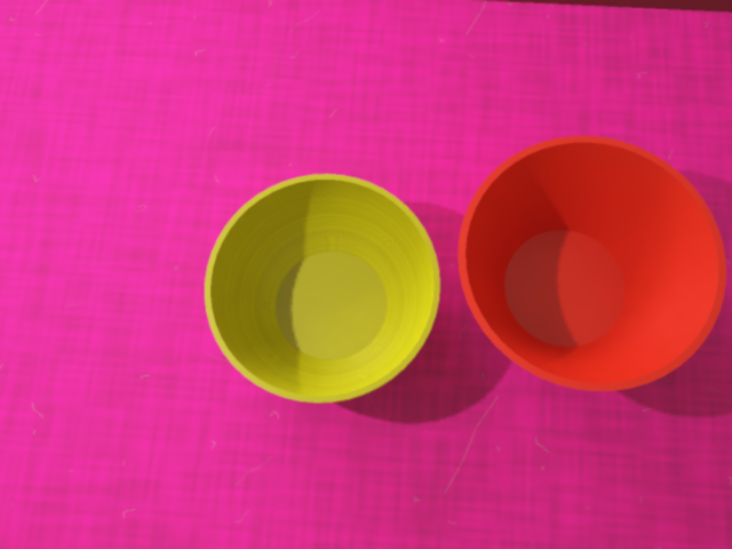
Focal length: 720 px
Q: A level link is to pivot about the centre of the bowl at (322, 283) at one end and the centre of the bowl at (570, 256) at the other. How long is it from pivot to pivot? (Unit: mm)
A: 144
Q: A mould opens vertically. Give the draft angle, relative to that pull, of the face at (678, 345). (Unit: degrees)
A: 25
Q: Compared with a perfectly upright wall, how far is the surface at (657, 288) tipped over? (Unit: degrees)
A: 25
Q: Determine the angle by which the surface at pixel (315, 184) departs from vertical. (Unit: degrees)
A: 7
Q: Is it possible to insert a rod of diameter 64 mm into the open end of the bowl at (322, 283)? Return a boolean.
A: true
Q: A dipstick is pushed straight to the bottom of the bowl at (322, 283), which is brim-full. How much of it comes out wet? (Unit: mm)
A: 52
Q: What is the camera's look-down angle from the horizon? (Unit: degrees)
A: 75
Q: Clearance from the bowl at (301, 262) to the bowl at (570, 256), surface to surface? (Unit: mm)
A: 13
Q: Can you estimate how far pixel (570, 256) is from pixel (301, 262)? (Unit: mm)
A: 167
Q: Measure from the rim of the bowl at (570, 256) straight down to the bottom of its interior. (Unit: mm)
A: 64
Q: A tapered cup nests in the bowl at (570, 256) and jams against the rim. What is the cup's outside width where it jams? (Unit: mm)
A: 133
